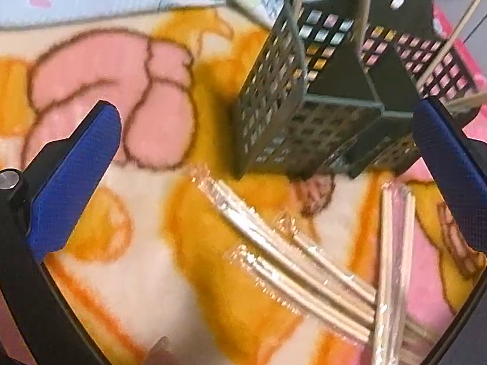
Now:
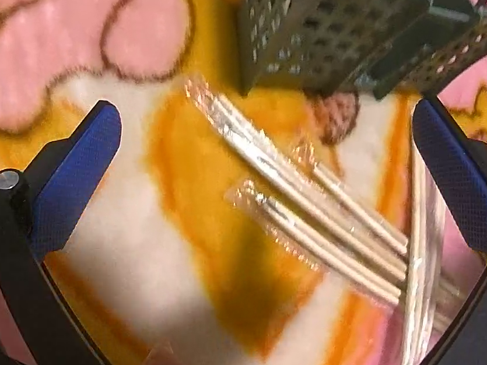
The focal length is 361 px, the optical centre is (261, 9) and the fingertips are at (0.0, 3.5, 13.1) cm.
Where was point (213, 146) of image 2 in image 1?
[214, 219]
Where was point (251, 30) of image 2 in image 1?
[243, 128]
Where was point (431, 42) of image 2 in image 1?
[391, 135]
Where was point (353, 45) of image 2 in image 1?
[324, 141]
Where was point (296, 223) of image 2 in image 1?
[280, 277]
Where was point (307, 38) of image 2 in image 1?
[286, 138]
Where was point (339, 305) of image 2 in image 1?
[317, 341]
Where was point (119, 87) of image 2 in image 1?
[139, 173]
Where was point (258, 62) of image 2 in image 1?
[249, 154]
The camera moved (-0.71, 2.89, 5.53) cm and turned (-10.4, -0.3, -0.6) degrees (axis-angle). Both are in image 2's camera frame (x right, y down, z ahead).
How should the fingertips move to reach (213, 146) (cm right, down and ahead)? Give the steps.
Match in image 1: (214, 219)
Lens distortion: too large to triangulate
Estimated depth ≈ 18.3 cm
Right of the camera ≈ -2.6 cm
Down from the camera ≈ 7.4 cm
From the fingertips = (right, down, depth) - fingertips = (-2.6, 7.4, 18.3) - (0.0, 3.5, 13.1) = (-2.6, 3.9, 5.2) cm
Would the fingertips close on that exact spot? no
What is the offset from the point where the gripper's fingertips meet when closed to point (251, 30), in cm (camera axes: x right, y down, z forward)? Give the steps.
Match in image 1: (243, 128)
Lens distortion: too large to triangulate
Estimated depth ≈ 21.8 cm
Right of the camera = (x - centre x) · depth / focal length = (251 - 261) · 21.8 / 361 = -0.6 cm
Down from the camera = (y - centre y) · depth / focal length = (30 - 9) · 21.8 / 361 = 1.3 cm
From the fingertips = (right, down, depth) - fingertips = (-0.6, 1.3, 21.8) - (0.0, 3.5, 13.1) = (-0.6, -2.2, 8.7) cm
Would the fingertips close on that exact spot? no
